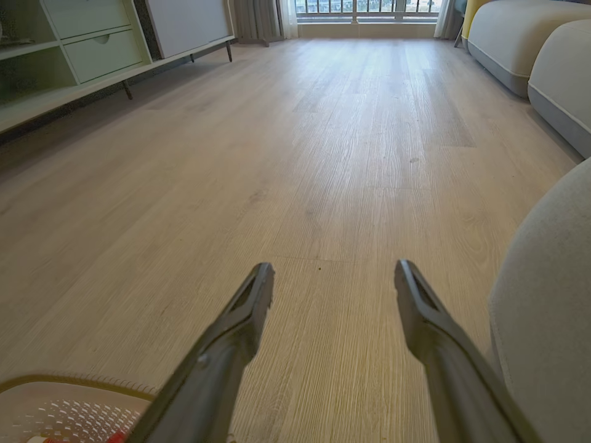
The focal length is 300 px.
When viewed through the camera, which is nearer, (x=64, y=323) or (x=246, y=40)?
(x=64, y=323)

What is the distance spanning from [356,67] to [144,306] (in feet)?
6.503

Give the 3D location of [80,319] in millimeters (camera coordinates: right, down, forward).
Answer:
(-393, 180, 601)

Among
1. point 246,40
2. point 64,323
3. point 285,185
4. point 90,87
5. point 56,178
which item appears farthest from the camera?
point 246,40

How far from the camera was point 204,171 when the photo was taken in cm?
102.2

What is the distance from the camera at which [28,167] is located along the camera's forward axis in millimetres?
1181

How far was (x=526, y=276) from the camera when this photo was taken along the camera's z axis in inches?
10.96

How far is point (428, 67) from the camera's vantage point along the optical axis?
6.330ft

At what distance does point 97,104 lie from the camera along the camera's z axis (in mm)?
1751

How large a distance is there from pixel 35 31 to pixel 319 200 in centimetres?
121.7

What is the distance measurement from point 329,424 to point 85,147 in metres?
1.337

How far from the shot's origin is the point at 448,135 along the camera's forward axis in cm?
108.7

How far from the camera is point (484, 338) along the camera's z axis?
1.499 feet

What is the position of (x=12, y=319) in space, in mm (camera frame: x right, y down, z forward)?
(-531, 185, 620)

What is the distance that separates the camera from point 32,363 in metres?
0.537

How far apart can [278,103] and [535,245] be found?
1.425 meters

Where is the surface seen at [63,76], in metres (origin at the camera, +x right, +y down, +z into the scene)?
(-0.891, -0.559, 1.253)

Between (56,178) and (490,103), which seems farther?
(490,103)

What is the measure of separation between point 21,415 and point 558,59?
1560 millimetres

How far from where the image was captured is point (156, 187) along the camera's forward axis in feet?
3.178

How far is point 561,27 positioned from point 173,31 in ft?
5.913

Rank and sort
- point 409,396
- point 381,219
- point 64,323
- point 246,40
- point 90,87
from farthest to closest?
1. point 246,40
2. point 90,87
3. point 381,219
4. point 64,323
5. point 409,396

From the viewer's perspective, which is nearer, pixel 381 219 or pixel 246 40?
pixel 381 219
